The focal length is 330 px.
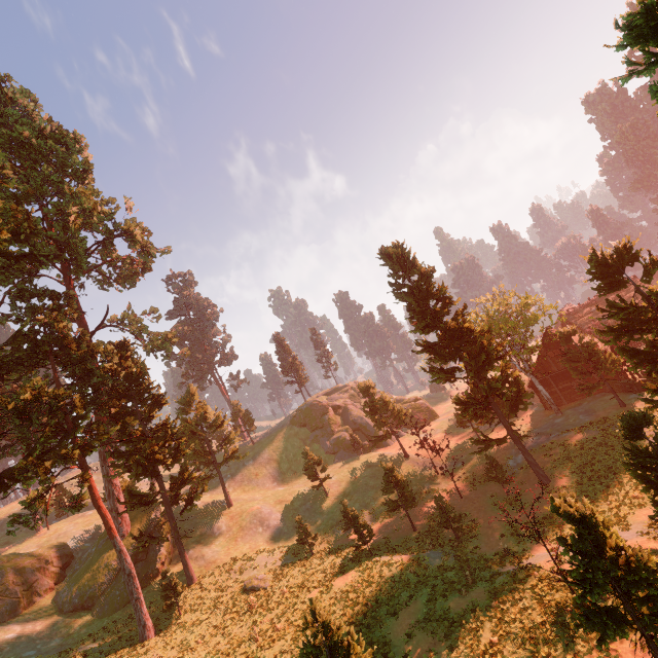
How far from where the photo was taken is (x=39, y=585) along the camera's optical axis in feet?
103

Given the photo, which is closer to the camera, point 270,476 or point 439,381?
point 439,381

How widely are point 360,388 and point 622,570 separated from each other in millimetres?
34854

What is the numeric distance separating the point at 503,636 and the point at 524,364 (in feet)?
93.2

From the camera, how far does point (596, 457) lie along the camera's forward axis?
26.4 meters

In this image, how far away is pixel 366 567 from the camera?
24.4 metres

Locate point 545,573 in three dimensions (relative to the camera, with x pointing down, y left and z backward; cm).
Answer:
(1303, -1155, -1756)

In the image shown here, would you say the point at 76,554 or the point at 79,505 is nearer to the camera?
the point at 79,505

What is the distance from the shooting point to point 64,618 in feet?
92.9

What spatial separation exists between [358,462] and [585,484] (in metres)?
27.3

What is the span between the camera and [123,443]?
98.2 feet

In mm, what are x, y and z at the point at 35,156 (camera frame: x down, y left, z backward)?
(-19024, 32425, -36344)

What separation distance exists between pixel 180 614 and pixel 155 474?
11.4m

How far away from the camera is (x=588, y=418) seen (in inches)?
1251

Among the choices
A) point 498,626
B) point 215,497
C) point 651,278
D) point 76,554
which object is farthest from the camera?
point 215,497

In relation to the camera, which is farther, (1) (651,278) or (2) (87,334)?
(2) (87,334)

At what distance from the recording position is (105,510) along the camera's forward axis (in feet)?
82.4

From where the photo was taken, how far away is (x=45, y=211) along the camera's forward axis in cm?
3594

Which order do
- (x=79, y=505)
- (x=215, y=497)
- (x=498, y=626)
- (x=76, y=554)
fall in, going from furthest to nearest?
1. (x=215, y=497)
2. (x=76, y=554)
3. (x=79, y=505)
4. (x=498, y=626)

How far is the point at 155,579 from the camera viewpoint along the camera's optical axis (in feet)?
103

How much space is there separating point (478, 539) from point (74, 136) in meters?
58.7

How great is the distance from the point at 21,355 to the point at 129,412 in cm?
970

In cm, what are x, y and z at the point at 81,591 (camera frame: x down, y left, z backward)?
(2342, 2204, -2933)
